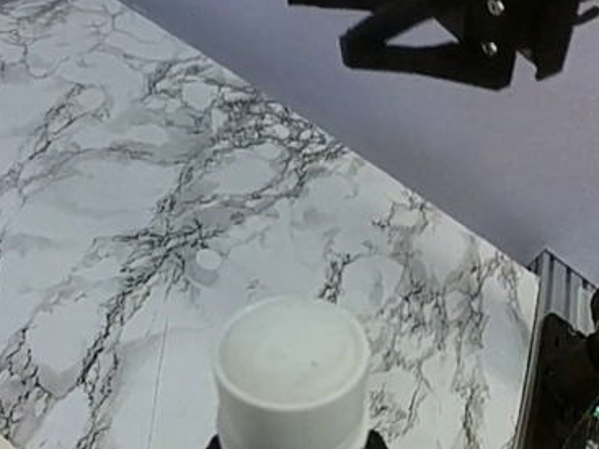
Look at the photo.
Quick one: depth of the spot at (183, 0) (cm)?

69 cm

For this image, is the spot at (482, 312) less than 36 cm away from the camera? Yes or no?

no

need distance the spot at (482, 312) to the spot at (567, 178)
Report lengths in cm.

21 cm

